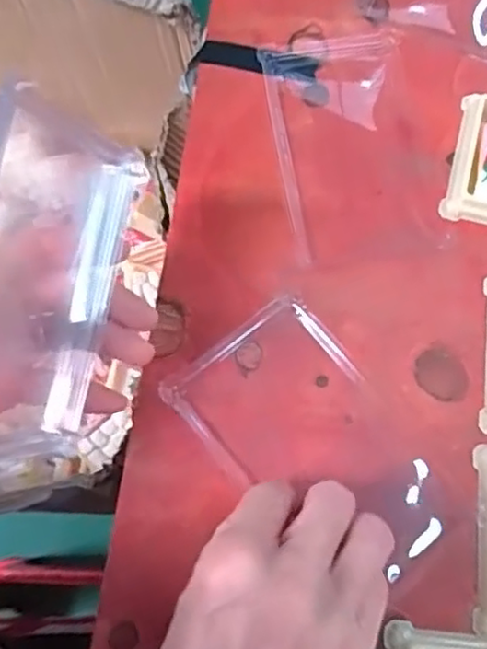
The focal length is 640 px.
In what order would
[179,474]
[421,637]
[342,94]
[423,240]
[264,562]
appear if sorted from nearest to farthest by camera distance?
[264,562], [421,637], [179,474], [423,240], [342,94]

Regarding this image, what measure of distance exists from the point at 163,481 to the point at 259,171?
168 mm

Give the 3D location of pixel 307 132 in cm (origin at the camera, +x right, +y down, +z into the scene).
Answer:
(3.6, -10.7, 35.5)

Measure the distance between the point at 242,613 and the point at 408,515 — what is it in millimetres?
108

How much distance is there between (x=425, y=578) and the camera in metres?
0.276

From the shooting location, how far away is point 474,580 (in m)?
0.276

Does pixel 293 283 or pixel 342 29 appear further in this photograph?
pixel 342 29

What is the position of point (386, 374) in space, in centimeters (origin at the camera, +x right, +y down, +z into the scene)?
(7.0, 2.4, 30.9)

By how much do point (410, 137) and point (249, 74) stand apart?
0.098 meters

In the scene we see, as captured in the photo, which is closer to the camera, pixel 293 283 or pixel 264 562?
pixel 264 562

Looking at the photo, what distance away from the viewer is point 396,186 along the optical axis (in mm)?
342

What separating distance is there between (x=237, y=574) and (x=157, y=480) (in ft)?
0.311

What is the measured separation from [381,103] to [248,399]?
0.186 m

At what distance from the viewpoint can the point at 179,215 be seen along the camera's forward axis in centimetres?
33.9

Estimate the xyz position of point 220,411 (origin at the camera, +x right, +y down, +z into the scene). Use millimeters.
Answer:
(-10, 41, 304)

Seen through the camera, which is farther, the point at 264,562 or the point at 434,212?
the point at 434,212

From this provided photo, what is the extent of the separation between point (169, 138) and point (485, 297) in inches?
9.43

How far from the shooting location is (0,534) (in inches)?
40.17

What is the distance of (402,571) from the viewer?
0.277 metres

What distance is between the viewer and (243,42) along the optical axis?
38.3 centimetres

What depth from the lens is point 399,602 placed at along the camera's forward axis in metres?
0.272

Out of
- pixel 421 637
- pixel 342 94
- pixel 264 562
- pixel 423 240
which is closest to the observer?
pixel 264 562

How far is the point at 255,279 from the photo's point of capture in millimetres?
327
